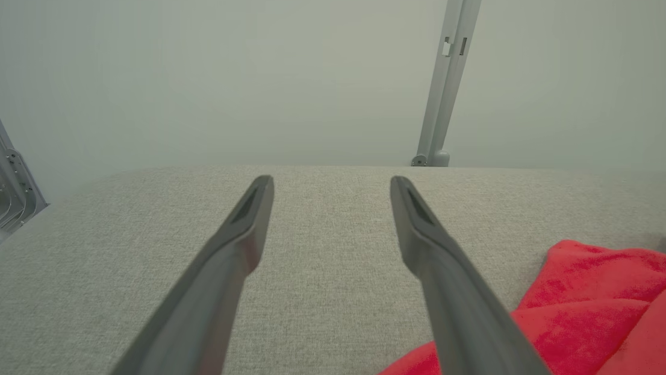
Question: What's the depth of the spot at pixel column 0, row 145 in this frame? Round it.
Answer: 64 centimetres

Question: how far away is the spot at pixel column 491, row 207 from the spot at pixel column 321, row 350
Round it.
Answer: 24 centimetres

Question: Compared with the spot at pixel column 321, row 350, is the spot at pixel column 491, row 207 closer to the camera?
Answer: no

Question: Looking at this photo, is the spot at pixel column 307, row 103 farther from the camera than the spot at pixel column 330, row 239?
Answer: yes

Question: Need the farther of the spot at pixel column 233, row 195 and the spot at pixel column 138, row 273 from the camera.
Answer: the spot at pixel column 233, row 195

Question: So how far is the spot at pixel column 138, row 273 from the spot at pixel column 233, row 195? Round it.
Answer: 12 centimetres

